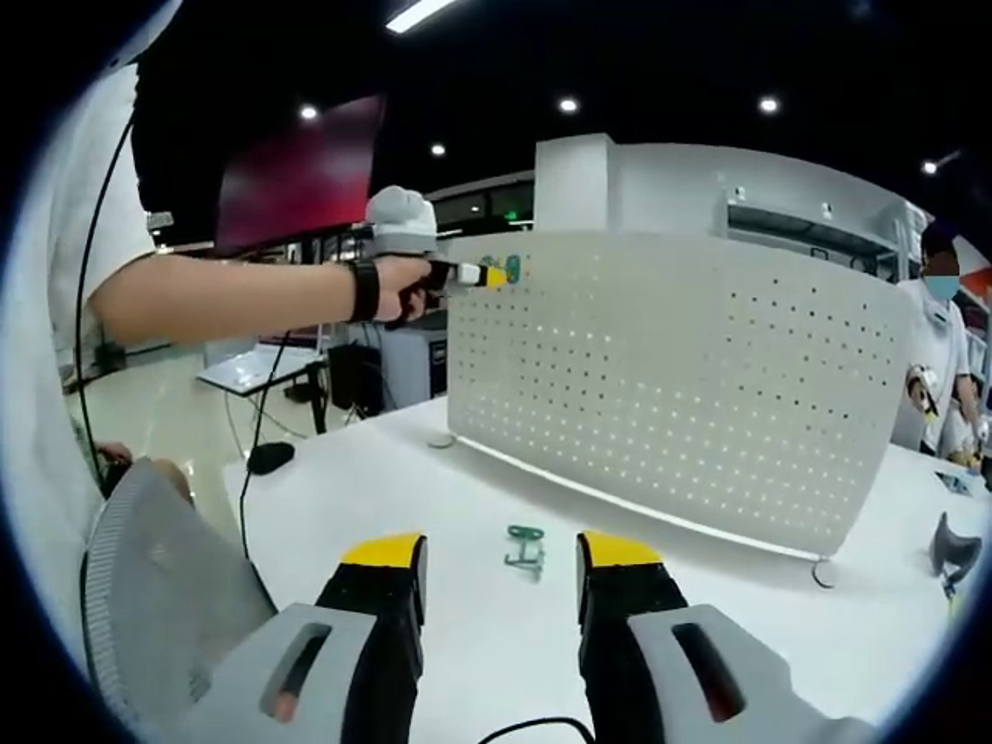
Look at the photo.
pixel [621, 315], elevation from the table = 10 inches
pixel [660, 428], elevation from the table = 5 inches
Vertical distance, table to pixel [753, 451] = 5 inches
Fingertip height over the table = 8 inches
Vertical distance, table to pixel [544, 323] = 9 inches
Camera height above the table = 11 inches
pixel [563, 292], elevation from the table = 11 inches
